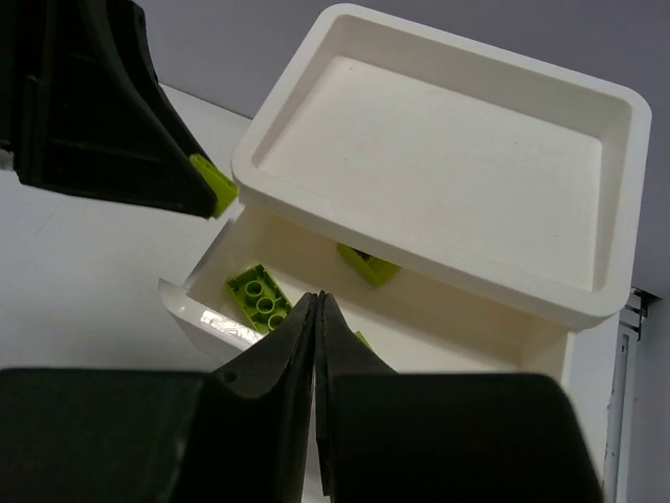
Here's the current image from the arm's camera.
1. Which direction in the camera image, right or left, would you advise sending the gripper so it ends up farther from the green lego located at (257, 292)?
right
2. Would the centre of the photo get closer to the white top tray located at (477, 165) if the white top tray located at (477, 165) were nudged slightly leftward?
yes
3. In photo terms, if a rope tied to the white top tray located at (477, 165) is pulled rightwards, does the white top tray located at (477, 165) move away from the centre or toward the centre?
away from the centre
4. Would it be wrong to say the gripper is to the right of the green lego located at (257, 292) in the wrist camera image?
no
